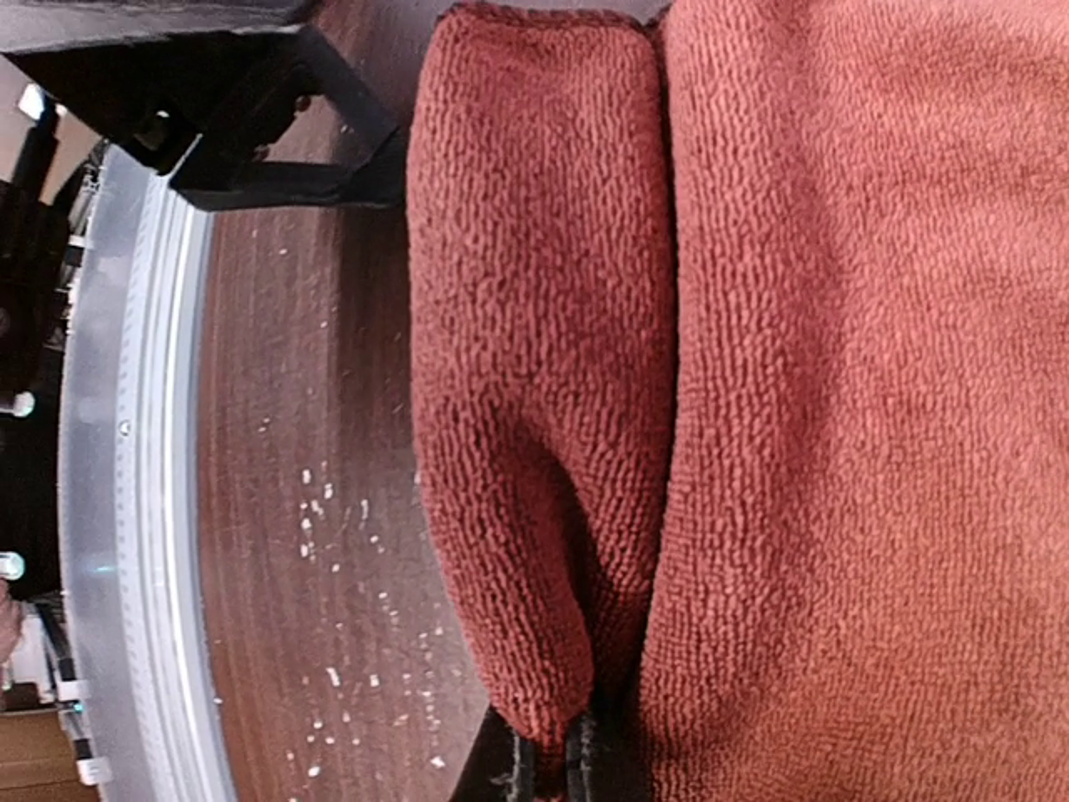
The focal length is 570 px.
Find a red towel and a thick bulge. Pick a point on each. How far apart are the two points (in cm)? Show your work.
Red towel: pixel (856, 635), depth ≈ 6.8 cm
Thick bulge: pixel (543, 283), depth ≈ 7.9 cm
Offset in the image plane ≈ 6.7 cm
Depth offset = 7.9 - 6.8 = 1.1 cm
Straight-line distance = √(offset in the image plane² + depth offset²) = √(6.7² + 1.1²) = 6.8 cm
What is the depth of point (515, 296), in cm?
7.8
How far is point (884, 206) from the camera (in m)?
0.070
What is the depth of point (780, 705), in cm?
7.2
